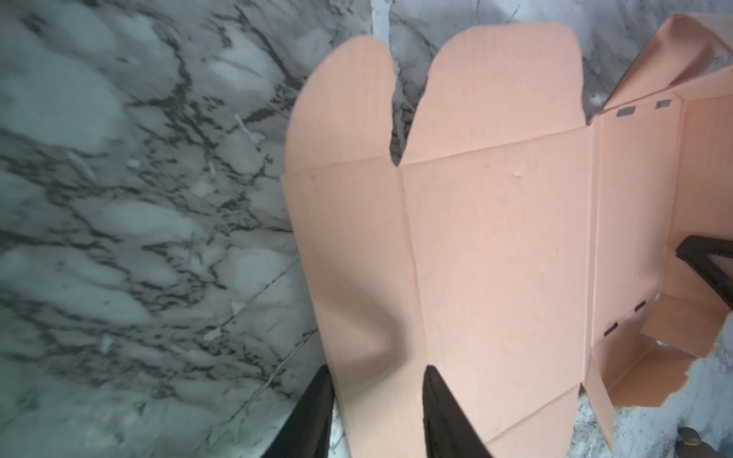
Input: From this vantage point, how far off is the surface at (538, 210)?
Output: 126 millimeters.
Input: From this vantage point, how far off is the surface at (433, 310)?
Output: 108 millimeters.
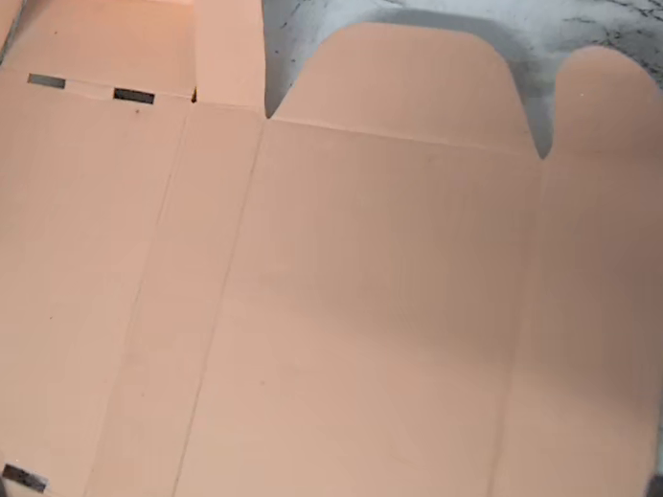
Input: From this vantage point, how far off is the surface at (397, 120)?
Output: 231 millimeters.
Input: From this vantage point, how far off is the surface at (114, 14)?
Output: 278 millimeters.
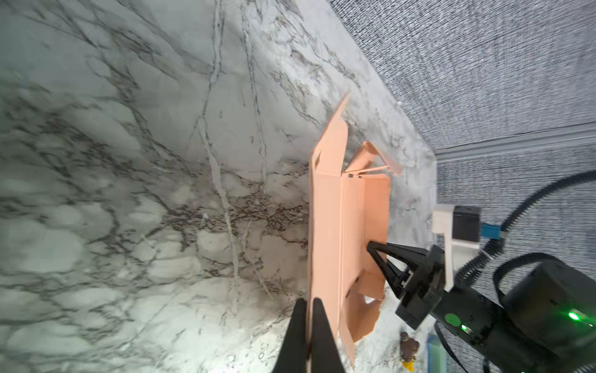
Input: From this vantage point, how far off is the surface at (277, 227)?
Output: 217 millimeters.
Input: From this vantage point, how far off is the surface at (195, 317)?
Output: 156 millimeters.
